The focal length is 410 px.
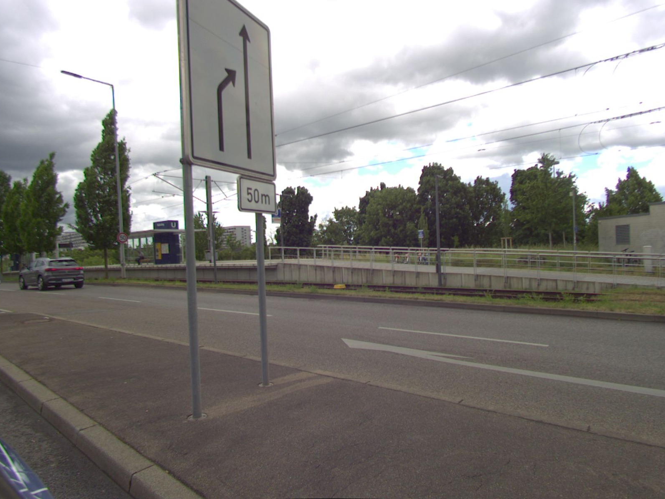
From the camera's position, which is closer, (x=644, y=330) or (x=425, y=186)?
(x=644, y=330)

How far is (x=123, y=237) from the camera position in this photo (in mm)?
24086

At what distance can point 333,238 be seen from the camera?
139ft

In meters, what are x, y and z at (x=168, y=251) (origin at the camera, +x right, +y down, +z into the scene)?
(-13.55, 0.16, 34.39)

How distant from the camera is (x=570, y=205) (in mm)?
28481

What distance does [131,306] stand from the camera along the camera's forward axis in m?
12.6

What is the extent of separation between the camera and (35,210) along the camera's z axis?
3171 centimetres

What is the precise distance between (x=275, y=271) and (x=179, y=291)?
708cm

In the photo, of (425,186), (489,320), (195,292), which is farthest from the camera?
(425,186)

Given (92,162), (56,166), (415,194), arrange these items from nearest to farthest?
(92,162) → (56,166) → (415,194)

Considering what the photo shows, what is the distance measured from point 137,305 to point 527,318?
36.2ft

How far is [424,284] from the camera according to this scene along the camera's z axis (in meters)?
18.5

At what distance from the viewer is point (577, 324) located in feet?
26.1

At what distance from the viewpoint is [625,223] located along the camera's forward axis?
92.0ft

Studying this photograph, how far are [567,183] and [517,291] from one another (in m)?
19.1

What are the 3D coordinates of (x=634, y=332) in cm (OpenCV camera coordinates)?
(530, 142, 724)

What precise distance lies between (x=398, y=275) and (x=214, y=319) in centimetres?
1115

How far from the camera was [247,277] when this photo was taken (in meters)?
25.8

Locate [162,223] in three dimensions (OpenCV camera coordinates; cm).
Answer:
(-1423, -209, 3489)

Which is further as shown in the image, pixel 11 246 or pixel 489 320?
pixel 11 246

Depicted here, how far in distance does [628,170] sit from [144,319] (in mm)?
47169

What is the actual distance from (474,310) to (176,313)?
7.56 m

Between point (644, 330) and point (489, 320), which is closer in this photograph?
point (644, 330)
